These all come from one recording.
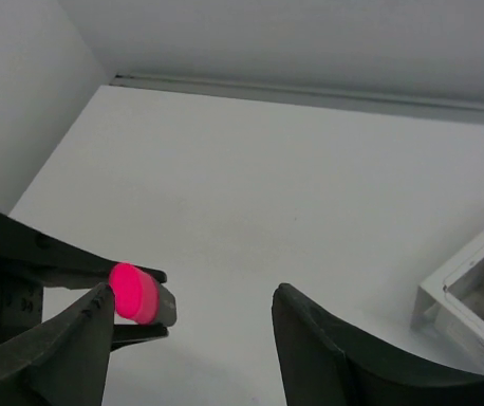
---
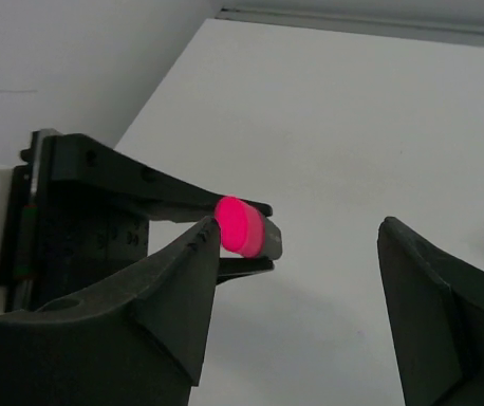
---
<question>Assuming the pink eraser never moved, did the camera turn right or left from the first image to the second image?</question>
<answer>left</answer>
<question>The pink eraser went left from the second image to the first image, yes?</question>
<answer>yes</answer>
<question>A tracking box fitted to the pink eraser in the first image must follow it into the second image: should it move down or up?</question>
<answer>up</answer>
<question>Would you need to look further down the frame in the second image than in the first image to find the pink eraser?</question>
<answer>no</answer>
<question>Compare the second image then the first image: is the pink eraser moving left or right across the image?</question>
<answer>left</answer>
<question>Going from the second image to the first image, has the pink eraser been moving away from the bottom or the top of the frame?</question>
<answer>the top</answer>
